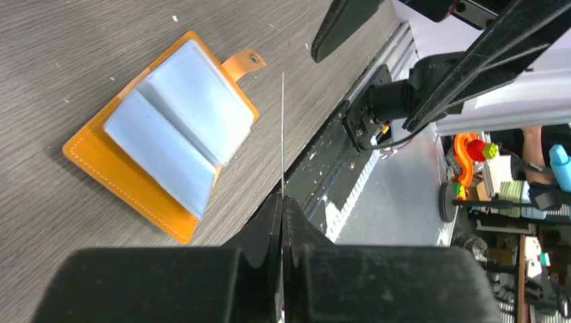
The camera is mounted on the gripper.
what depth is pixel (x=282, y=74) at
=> Approx. 348 millimeters
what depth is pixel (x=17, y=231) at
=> Approx. 171 millimeters
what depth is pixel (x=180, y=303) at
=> Approx. 30 millimeters
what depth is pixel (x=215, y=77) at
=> Approx. 265 millimeters
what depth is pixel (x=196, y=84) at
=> Approx. 246 millimeters
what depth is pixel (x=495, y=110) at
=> Approx. 671 millimeters
